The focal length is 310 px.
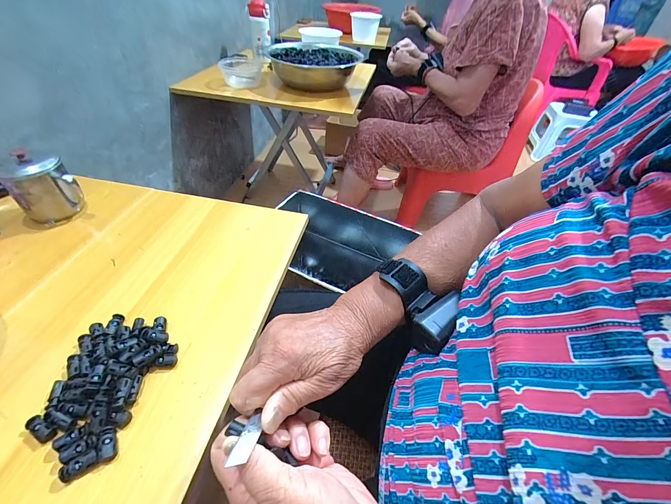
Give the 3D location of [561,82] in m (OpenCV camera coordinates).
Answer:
(1.338, -1.006, 1.828)

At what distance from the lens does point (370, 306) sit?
0.283 meters

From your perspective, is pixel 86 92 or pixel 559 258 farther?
pixel 86 92

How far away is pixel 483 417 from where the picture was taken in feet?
0.607

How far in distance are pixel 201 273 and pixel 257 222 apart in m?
0.130

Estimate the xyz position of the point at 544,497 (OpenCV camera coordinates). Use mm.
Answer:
(88, 104, 130)

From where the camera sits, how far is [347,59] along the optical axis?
1084 mm

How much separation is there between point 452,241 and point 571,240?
13.6cm

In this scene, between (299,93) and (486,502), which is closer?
(486,502)

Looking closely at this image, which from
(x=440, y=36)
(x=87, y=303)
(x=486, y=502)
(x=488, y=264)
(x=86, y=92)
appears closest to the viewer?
(x=486, y=502)

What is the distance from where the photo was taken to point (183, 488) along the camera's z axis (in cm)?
26.2

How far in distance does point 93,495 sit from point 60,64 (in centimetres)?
78.6

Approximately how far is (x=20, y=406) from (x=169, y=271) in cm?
19.5

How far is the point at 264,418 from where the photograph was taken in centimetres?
21.9

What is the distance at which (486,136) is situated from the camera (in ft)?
3.250

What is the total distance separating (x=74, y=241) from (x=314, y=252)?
675 millimetres

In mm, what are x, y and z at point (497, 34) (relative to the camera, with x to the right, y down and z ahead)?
(422, -568, 806)

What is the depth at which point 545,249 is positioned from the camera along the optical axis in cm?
18.7

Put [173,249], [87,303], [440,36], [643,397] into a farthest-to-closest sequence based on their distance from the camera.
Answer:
[440,36]
[173,249]
[87,303]
[643,397]

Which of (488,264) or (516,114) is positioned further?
(516,114)

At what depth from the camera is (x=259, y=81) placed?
99.0cm

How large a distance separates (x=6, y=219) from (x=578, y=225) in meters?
0.715

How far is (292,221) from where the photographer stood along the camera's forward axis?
0.522 metres
